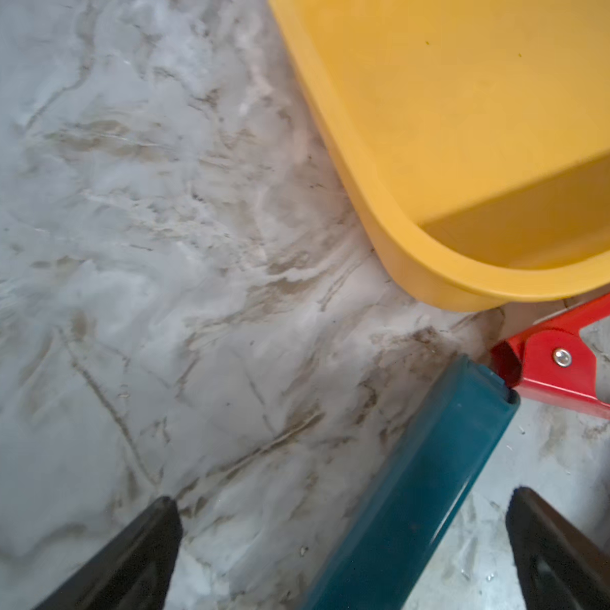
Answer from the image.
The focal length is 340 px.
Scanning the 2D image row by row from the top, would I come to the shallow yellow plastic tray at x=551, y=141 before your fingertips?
Yes.
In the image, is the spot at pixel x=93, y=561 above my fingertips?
No.
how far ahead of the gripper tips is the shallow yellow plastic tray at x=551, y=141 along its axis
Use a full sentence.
The forward distance from the fingertips along the tool axis to the shallow yellow plastic tray at x=551, y=141 is 138 mm.
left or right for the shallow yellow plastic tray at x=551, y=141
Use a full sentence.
Relative to the gripper, the shallow yellow plastic tray at x=551, y=141 is on the right.
